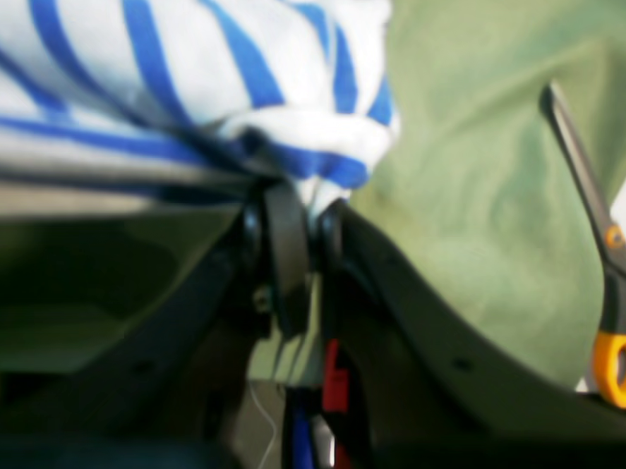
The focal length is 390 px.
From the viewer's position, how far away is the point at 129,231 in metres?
0.144

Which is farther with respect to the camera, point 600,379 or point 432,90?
point 600,379

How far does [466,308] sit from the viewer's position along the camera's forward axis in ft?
0.648

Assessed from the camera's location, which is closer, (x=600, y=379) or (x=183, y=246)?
(x=183, y=246)

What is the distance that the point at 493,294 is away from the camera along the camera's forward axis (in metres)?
0.201

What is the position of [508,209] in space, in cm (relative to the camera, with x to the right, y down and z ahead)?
(10.1, -1.3, 20.1)

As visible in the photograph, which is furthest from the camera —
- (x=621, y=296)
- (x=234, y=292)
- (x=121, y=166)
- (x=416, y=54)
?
(x=621, y=296)

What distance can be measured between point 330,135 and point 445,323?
0.210 feet

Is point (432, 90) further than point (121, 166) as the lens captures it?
Yes

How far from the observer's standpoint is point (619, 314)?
224 millimetres

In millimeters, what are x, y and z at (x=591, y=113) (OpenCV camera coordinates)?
(150, -65, 209)

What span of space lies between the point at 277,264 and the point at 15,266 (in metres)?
0.111

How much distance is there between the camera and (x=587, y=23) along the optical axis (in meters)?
0.204

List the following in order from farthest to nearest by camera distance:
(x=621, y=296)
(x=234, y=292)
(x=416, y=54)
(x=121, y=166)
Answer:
(x=621, y=296) > (x=416, y=54) > (x=121, y=166) > (x=234, y=292)

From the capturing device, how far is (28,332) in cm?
14.6

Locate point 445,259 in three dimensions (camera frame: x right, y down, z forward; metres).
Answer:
(0.066, 0.012, 0.193)

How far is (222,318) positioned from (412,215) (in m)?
0.134

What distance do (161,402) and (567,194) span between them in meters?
0.226

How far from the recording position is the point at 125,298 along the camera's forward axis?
0.148 m

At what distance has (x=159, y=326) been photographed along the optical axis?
0.067 metres

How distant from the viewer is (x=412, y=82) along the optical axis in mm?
181

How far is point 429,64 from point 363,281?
0.143 m
